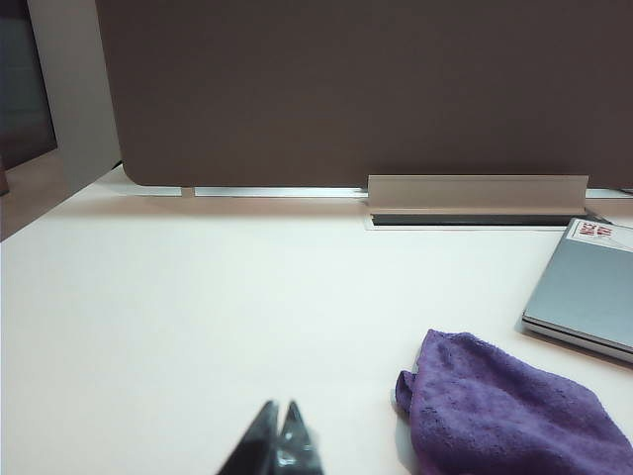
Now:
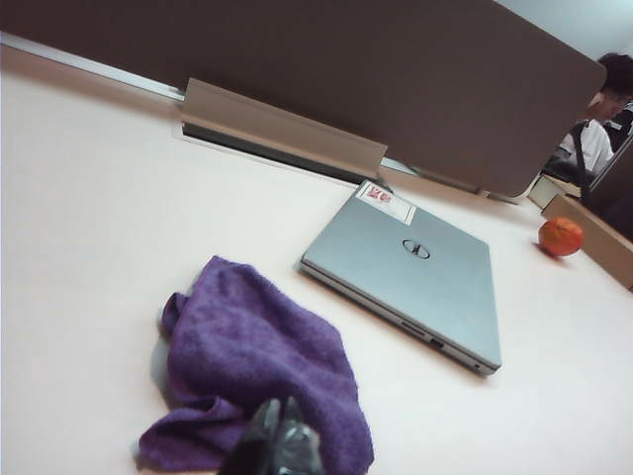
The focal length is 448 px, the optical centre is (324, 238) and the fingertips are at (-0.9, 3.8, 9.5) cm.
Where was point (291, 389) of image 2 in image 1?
[552, 460]
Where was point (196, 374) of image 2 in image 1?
[443, 452]
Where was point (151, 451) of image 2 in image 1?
out of view
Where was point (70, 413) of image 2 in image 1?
out of view
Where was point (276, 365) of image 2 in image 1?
[528, 436]
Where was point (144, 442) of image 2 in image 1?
out of view
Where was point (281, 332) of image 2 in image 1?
[522, 400]
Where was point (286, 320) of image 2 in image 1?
[524, 385]
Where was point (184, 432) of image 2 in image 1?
out of view
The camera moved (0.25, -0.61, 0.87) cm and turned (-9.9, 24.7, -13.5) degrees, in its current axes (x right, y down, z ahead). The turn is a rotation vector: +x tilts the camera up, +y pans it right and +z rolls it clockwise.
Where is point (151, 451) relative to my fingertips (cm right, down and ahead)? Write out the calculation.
In image 1: out of view, so can't triangulate
Estimated depth ~ 24.9 cm
Right of the camera = (x - centre x) * depth / focal length = (151 - 324) * 24.9 / 448 = -9.6 cm
Down from the camera = (y - centre y) * depth / focal length = (451 - 238) * 24.9 / 448 = 11.8 cm
Offset = (right, down, depth) - fingertips = (-9.6, 11.8, 24.9) - (-0.9, 3.8, 9.5) = (-8.7, 8.0, 15.4) cm
If I closed now, would that point be between the fingertips? no
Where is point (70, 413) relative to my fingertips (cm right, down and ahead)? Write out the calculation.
In image 1: out of view, so can't triangulate
Estimated depth ~ 25.6 cm
Right of the camera ~ -14.4 cm
Down from the camera ~ 9.9 cm
Offset = (right, down, depth) - fingertips = (-14.4, 9.9, 25.6) - (-0.9, 3.8, 9.5) = (-13.5, 6.1, 16.1) cm
If I closed now, would that point be between the fingertips? no
